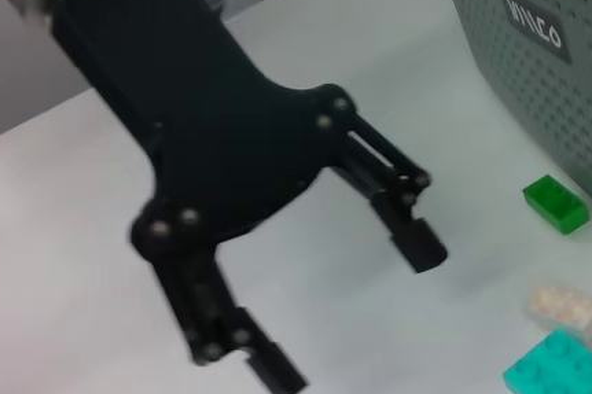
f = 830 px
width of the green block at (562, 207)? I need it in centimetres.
1.8

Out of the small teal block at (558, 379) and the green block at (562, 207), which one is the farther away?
green block

